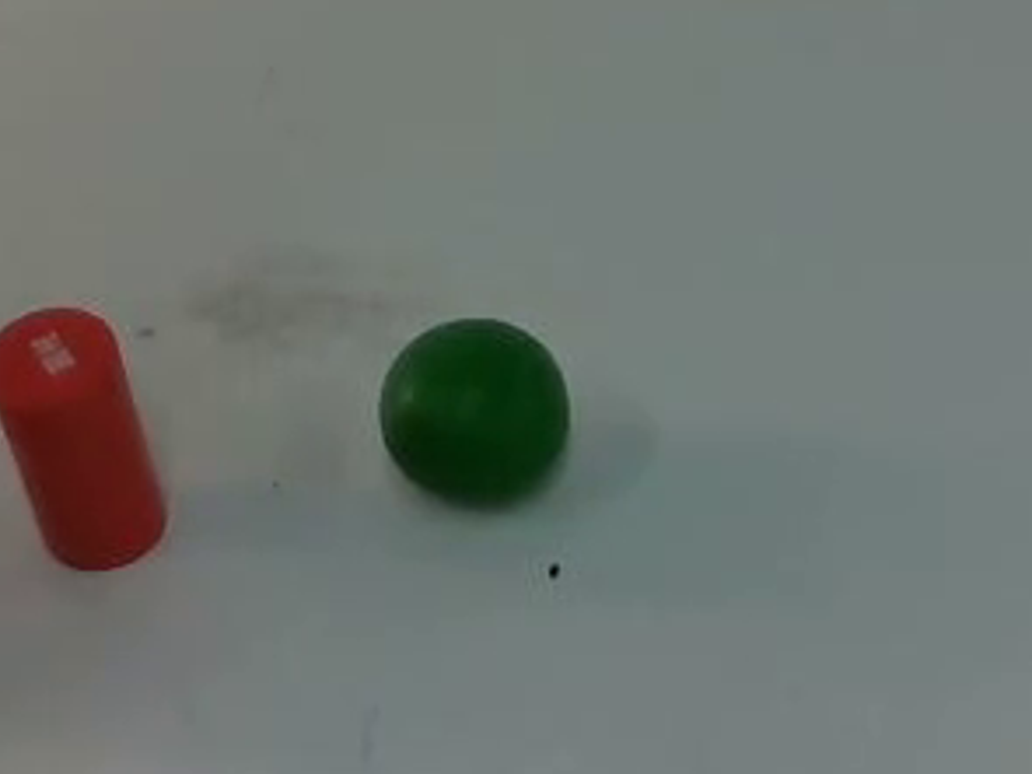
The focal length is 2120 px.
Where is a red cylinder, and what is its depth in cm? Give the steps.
Pixel: (75, 439)
Edges: (16, 462), (141, 416)
Apparent size = sqrt((141 - 16)^2 + (462 - 416)^2) = 133 px
Physical size: about 2.9 cm
Distance = focal length * physical size / apparent size = 2120 * 2.9 / 133 = 46.2 cm
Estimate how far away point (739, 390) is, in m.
0.534
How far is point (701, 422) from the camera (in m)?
0.528
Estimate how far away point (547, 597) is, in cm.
49.3
